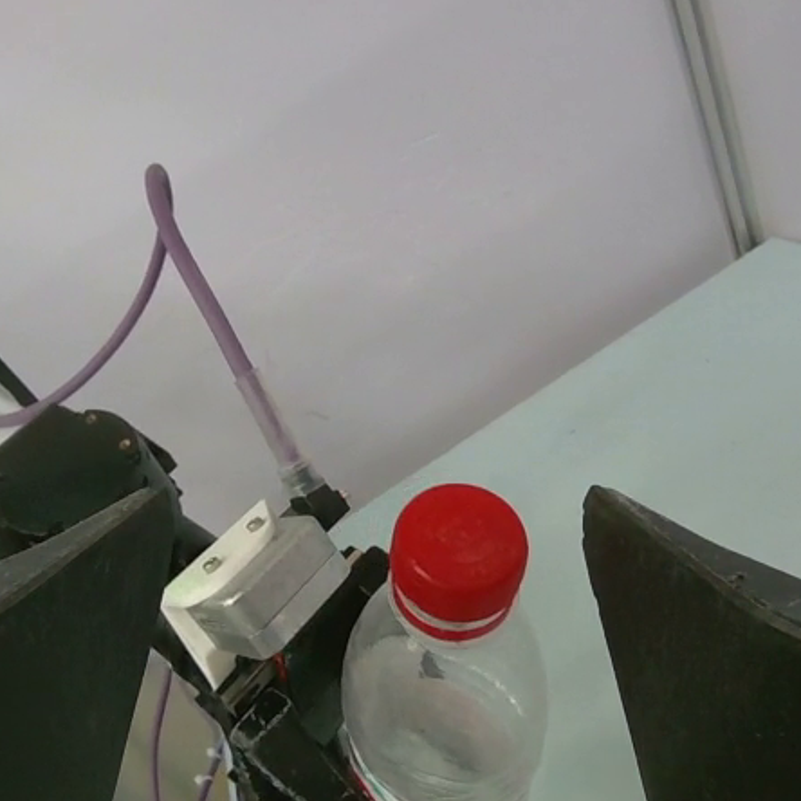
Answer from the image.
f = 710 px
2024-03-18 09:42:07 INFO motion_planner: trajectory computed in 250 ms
Query: 0.057 m: is the cap at column 459, row 549 wider than that? True or false?
Result: false
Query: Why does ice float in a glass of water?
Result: Ice floats because it is less dense than liquid water.
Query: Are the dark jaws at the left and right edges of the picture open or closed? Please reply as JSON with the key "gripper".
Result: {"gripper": "open"}
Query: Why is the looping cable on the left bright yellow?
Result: The looping cable isn't yellow; it's purple.
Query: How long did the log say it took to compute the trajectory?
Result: The log says the trajectory was computed in 250 ms.
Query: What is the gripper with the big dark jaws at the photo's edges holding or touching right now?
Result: Nothing, as far as I can see
